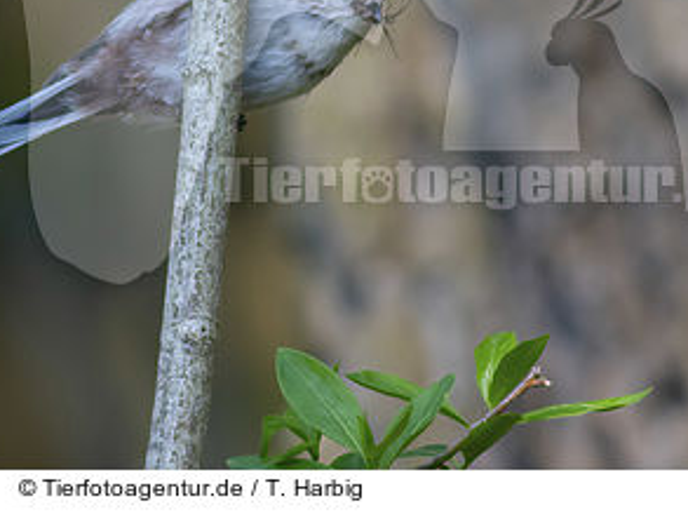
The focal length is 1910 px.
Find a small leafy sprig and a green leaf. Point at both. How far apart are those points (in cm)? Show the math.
Small leafy sprig: pixel (412, 421), depth ≈ 37.7 cm
Green leaf: pixel (583, 407), depth ≈ 38.0 cm
Gap across the image ≈ 3.4 cm
Depth gap = 38.0 - 37.7 = 0.3 cm
Total distance = sqrt(gap across the image^2 + depth gap^2) = sqrt(3.4^2 + 0.3^2) = 3.4 cm
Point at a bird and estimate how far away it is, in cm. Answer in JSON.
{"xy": [130, 81], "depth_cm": 40.0}
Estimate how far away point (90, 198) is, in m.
0.52
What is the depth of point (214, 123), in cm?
36.3
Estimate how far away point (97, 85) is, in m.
0.40
